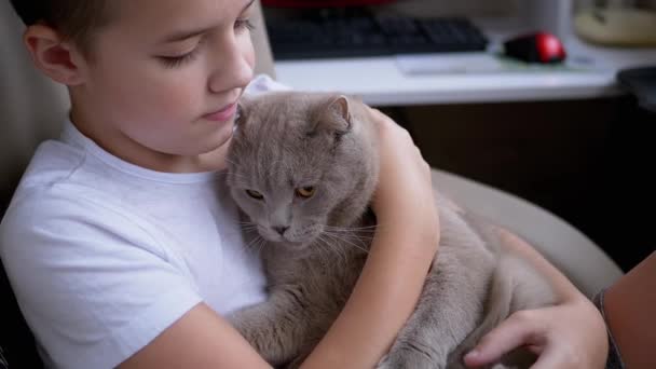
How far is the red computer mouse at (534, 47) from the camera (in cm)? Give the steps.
Edge pixels: (503, 48), (565, 48)
Physical size ~ 13.5 cm
Size in pixels = 565 - 503 = 62 px
Focal length ~ 660 px
Depth = focal length * physical size / size in pixels = 660 * 13.5 / 62 = 143.7 cm
